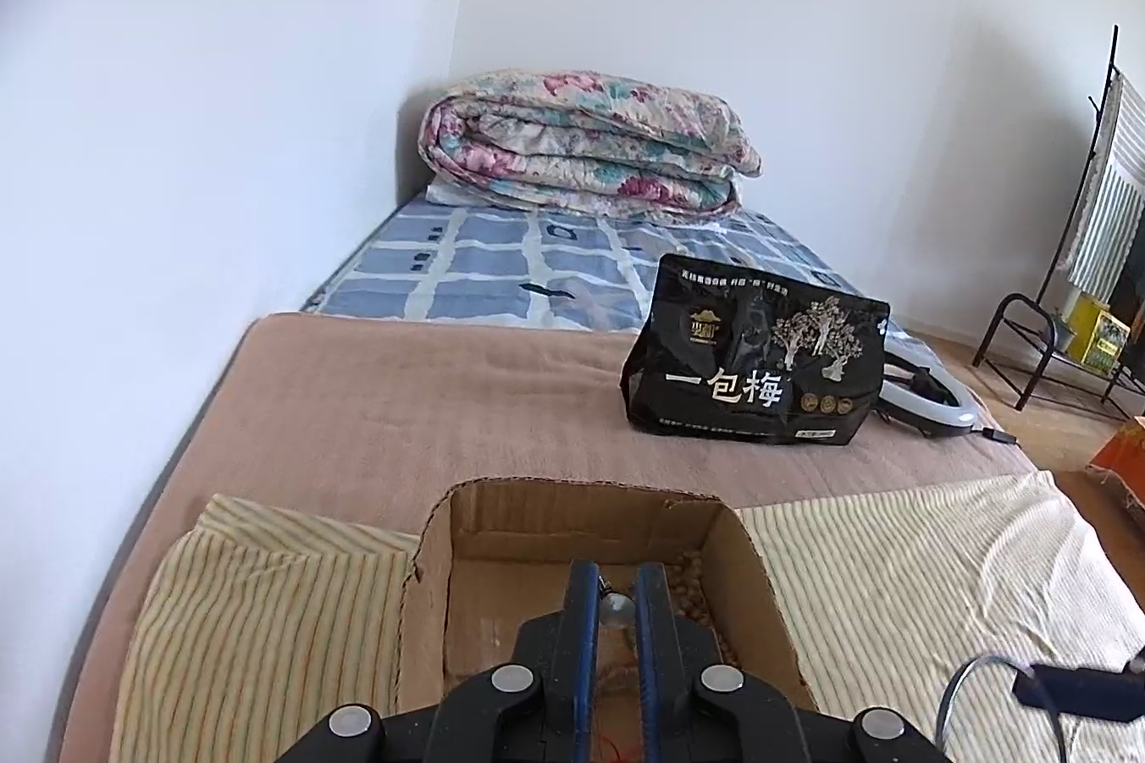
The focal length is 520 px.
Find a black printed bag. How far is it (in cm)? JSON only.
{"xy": [739, 351], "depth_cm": 42.4}
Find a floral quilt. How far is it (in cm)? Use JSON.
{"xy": [579, 141], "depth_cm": 96.0}
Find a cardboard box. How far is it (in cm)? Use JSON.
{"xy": [500, 546], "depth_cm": 29.9}
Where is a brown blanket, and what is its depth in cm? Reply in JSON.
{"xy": [354, 420], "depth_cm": 38.6}
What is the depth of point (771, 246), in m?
1.20
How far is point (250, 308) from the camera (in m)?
0.44
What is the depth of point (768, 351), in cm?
43.1
